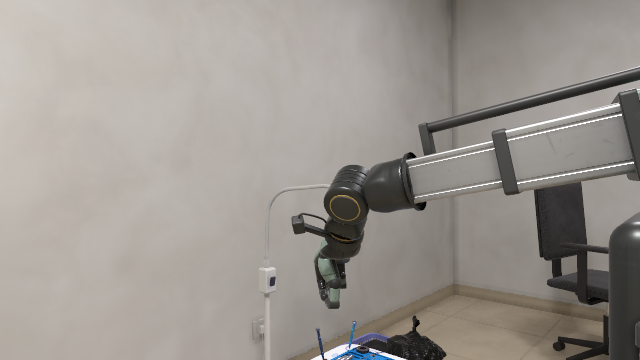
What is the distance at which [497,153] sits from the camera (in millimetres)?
509

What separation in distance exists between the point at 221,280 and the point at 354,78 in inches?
56.15

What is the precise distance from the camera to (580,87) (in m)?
0.494

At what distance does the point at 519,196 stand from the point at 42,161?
3067 mm

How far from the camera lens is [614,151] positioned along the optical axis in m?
0.454

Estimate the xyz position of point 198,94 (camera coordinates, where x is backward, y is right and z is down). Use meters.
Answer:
(-1.782, -0.507, -0.357)

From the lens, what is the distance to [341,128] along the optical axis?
2493 mm

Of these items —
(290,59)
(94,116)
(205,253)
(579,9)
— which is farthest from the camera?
(579,9)

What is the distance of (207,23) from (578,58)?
2.569 m

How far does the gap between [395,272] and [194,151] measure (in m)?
1.735

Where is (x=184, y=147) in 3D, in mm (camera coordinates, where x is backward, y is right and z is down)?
(-1734, -550, -132)

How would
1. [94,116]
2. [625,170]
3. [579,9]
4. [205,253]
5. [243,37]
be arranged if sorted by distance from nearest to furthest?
[625,170]
[94,116]
[205,253]
[243,37]
[579,9]

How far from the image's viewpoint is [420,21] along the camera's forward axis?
10.483 ft

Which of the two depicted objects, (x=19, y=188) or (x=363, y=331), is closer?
(x=19, y=188)

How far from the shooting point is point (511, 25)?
327.3 centimetres

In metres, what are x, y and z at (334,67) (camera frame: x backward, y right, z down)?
(-2.445, 0.083, -0.644)

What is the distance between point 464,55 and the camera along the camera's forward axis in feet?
11.554

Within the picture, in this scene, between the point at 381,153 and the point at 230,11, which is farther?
the point at 381,153

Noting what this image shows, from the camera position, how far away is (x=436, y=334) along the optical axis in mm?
2718

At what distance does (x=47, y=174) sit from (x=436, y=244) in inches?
108.60

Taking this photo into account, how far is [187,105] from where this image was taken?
1.744m

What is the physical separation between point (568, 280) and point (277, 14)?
6.615ft

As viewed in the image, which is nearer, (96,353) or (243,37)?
(96,353)
